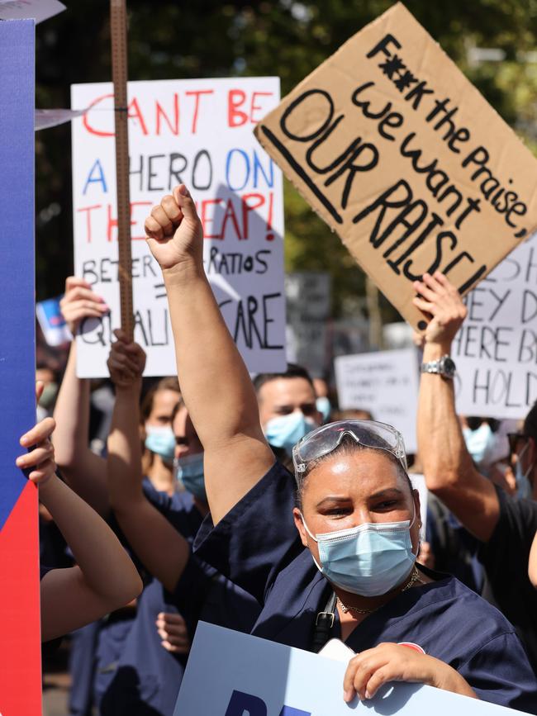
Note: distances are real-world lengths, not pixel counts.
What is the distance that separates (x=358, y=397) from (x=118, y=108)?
4.89 meters

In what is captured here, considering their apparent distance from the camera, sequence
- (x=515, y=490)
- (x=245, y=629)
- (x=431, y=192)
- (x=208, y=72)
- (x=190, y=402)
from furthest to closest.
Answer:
(x=208, y=72) → (x=515, y=490) → (x=431, y=192) → (x=245, y=629) → (x=190, y=402)

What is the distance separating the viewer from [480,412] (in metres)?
4.48

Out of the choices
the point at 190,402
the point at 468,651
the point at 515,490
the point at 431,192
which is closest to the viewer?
the point at 468,651

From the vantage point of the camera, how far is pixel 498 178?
357 centimetres

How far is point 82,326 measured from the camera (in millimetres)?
3748

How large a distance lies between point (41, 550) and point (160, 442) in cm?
79

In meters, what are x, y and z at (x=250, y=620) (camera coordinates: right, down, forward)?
(-0.05, 0.78, 3.00)

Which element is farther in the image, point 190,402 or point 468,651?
point 190,402

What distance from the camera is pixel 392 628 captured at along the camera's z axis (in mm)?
2133

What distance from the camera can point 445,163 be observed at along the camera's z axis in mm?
3576

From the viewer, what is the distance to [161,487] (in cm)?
468

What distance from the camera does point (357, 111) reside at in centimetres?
352

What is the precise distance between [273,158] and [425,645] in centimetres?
187

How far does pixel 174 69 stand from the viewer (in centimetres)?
1268

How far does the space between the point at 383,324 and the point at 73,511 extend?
35290 mm

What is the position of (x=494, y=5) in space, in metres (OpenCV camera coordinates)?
(2.55, -3.97, 11.43)

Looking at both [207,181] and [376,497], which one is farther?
[207,181]

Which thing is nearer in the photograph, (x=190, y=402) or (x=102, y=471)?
(x=190, y=402)

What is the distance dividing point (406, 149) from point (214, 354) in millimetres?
1425

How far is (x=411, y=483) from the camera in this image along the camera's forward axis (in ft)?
7.43

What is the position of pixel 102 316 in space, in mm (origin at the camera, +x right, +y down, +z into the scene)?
(-616, -153, 3756)

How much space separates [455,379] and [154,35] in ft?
29.6
